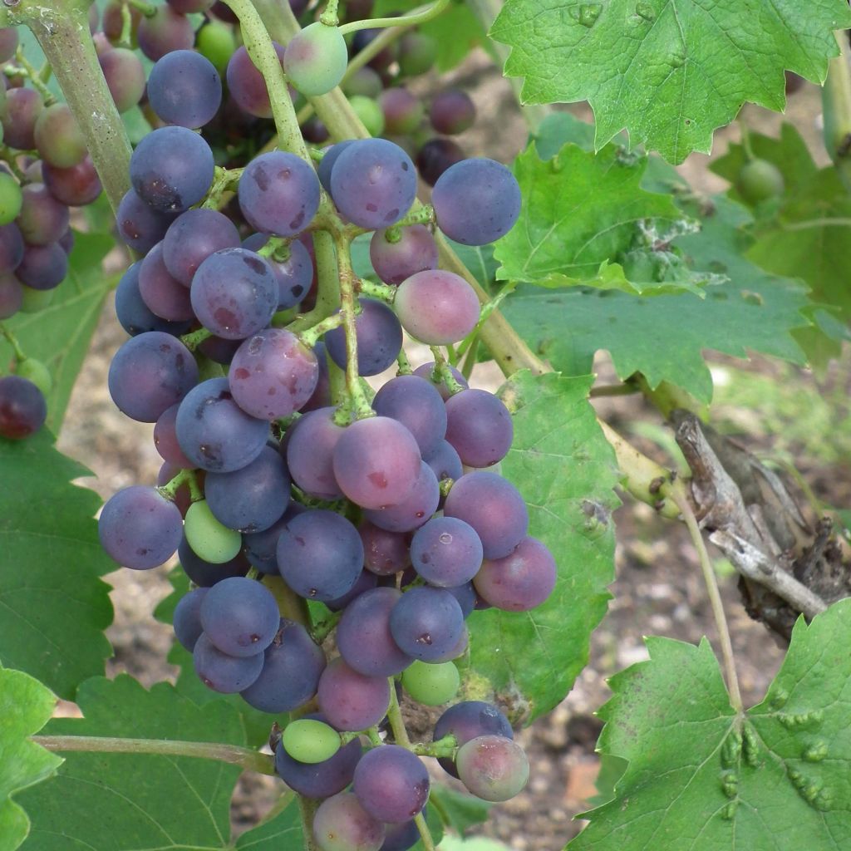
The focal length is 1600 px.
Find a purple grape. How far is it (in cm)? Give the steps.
Pixel: (320, 555)
Endpoints: (307, 511), (333, 599)
Span in the image = sqrt((333 - 307)**2 + (599 - 511)**2) = 92 px
Actual span ~ 1.6 cm
Distance from the camera = focal length * actual span / span in the image = 1600 * 1.6 / 92 = 27.8 cm
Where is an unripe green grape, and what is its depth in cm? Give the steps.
Pixel: (316, 60)
Endpoints: (304, 95), (327, 27)
Span in the image = sqrt((327 - 304)**2 + (95 - 27)**2) = 72 px
Actual span ~ 1.3 cm
Distance from the camera = focal length * actual span / span in the image = 1600 * 1.3 / 72 = 28.9 cm
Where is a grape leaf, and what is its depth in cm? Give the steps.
Pixel: (572, 535)
Endpoints: (531, 719), (569, 380)
Span in the image = sqrt((569 - 531)**2 + (719 - 380)**2) = 341 px
Actual span ~ 8.0 cm
Distance from the camera = focal length * actual span / span in the image = 1600 * 8.0 / 341 = 37.5 cm
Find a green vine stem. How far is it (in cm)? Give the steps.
Pixel: (164, 750)
Endpoints: (32, 738), (274, 761)
Span in the image = sqrt((274 - 32)**2 + (761 - 738)**2) = 243 px
Actual span ~ 4.9 cm
Distance from the camera = focal length * actual span / span in the image = 1600 * 4.9 / 243 = 32.3 cm
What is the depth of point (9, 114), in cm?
38.3
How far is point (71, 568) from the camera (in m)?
0.412
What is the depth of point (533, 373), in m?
0.388
